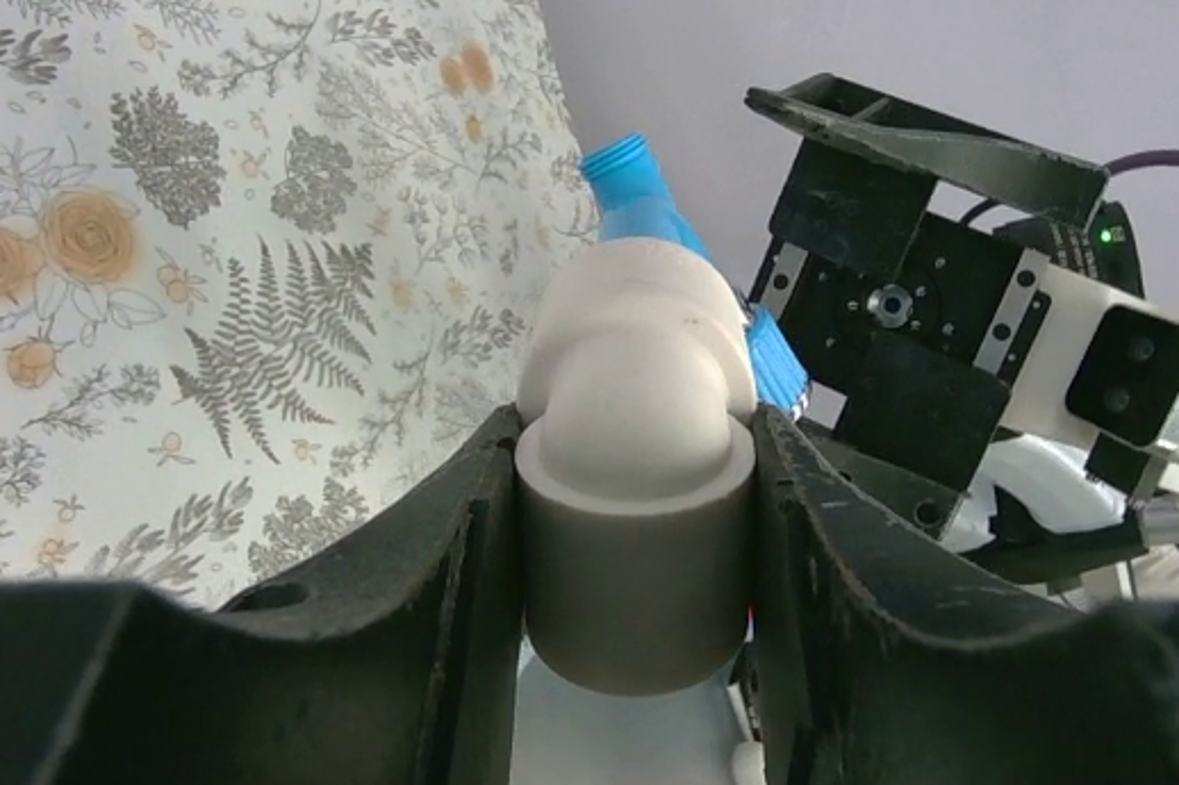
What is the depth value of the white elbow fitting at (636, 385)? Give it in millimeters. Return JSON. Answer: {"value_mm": 117}
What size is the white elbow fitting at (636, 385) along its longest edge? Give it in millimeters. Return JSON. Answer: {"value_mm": 69}
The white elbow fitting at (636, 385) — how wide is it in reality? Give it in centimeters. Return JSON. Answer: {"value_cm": 3.1}
